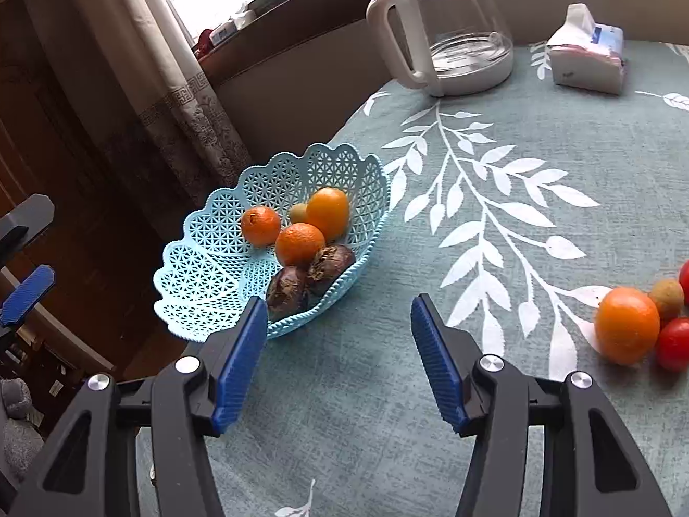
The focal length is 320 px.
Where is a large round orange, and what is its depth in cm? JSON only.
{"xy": [300, 241], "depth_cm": 24.1}
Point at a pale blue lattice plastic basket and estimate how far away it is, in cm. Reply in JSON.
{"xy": [207, 279], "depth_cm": 28.5}
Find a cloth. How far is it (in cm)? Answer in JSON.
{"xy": [592, 192], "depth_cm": 19.0}
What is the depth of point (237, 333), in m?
0.092
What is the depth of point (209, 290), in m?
0.274
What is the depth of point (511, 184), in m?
0.236
